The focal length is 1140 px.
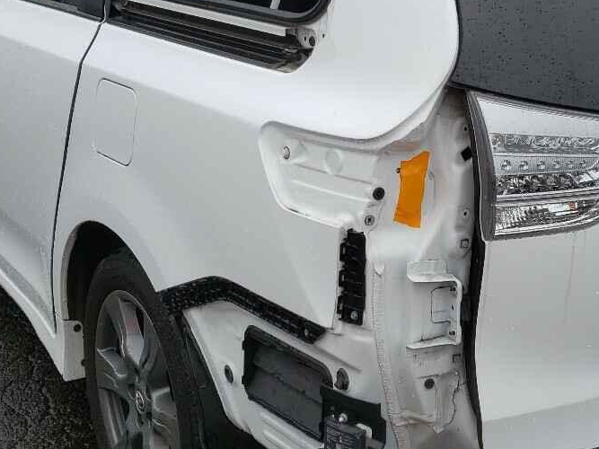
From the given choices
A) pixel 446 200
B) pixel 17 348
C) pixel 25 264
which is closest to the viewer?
pixel 446 200

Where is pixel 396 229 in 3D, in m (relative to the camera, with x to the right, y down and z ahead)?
(0.18, 0.01, 2.06)

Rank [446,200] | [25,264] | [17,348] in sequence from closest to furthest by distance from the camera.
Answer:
[446,200] → [25,264] → [17,348]

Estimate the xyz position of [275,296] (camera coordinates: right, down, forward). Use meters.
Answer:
(-0.05, 0.14, 2.28)

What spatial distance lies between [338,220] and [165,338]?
80 cm

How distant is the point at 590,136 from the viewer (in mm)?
2071

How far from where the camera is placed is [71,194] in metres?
3.15

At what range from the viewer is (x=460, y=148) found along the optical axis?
2.06 metres

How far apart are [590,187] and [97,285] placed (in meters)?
1.53

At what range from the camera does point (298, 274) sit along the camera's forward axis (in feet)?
7.19

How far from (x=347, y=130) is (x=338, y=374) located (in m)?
0.47

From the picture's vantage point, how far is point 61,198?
127 inches

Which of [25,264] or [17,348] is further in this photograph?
[17,348]

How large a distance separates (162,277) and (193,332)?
6.2 inches

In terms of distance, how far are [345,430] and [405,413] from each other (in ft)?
0.46

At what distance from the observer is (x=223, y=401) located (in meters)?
2.58

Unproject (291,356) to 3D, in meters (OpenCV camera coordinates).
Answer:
(-0.01, 0.27, 2.30)

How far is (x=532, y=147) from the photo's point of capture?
6.68 ft

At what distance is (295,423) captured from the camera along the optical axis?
232cm

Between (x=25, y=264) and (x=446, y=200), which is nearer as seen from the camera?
(x=446, y=200)

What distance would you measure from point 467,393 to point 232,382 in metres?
0.61

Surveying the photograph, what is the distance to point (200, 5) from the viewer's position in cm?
272

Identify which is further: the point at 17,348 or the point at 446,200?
the point at 17,348
